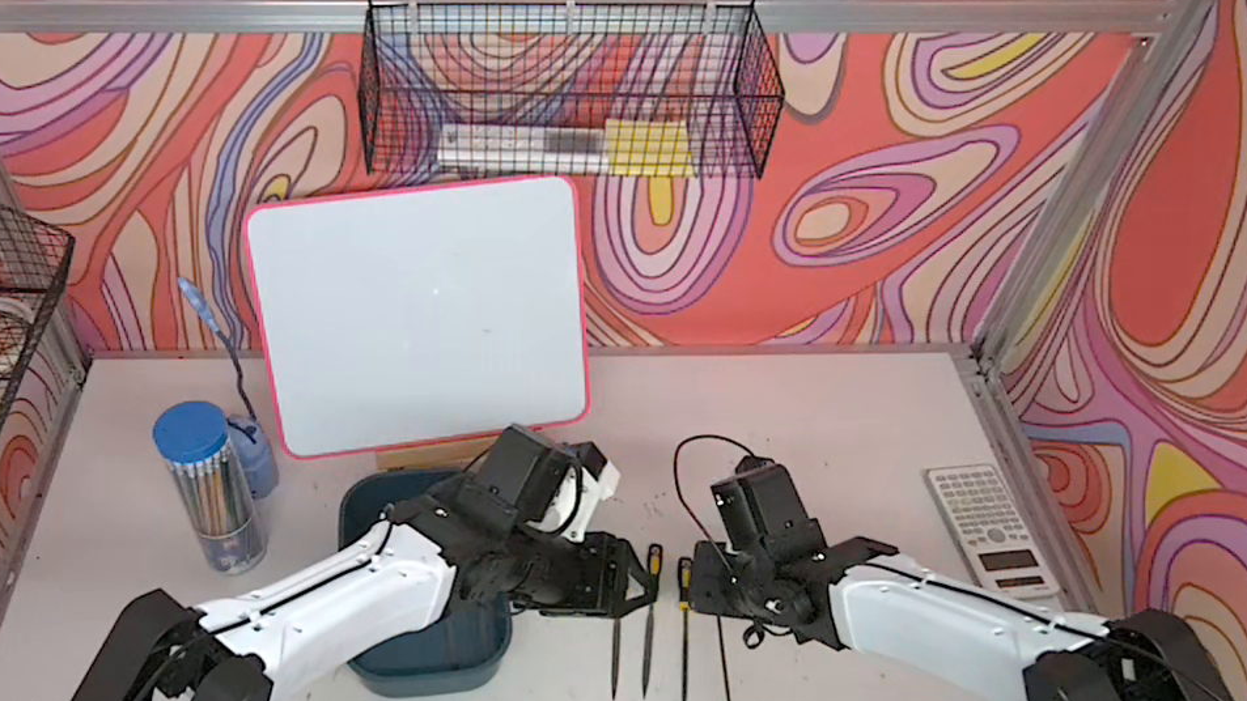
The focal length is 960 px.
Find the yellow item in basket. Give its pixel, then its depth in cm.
(626, 140), 92.3 cm
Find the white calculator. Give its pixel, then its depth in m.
(976, 502), 1.064 m
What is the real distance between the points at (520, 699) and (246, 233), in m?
0.541
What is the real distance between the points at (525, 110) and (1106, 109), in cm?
60.6
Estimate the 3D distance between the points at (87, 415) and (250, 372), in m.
0.303
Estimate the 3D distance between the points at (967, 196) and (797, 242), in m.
0.190
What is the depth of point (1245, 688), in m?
0.847
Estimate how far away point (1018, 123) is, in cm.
102.8
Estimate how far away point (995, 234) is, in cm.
113.1
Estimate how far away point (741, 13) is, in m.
0.896
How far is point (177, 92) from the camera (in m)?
0.995
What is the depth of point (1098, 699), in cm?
47.8
